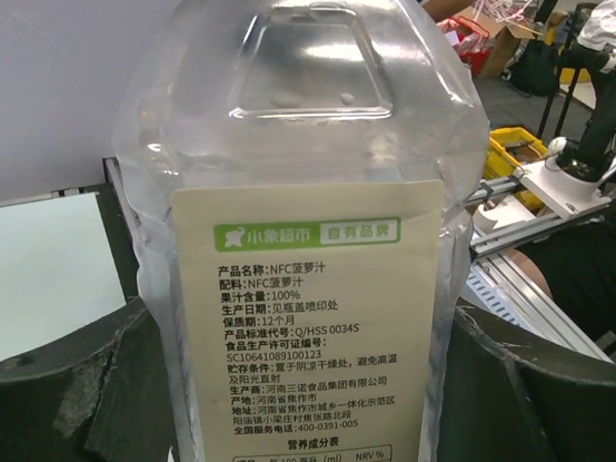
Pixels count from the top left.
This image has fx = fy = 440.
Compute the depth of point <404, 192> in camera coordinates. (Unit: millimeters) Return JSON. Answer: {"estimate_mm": 89}
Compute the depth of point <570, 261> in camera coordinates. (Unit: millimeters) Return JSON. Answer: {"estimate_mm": 822}
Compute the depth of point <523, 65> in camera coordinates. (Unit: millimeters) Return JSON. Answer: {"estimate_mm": 3356}
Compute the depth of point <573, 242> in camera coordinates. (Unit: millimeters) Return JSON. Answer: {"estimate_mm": 851}
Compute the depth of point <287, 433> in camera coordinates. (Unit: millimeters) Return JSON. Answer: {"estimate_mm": 100}
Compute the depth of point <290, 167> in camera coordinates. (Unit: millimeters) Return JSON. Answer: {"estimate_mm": 89}
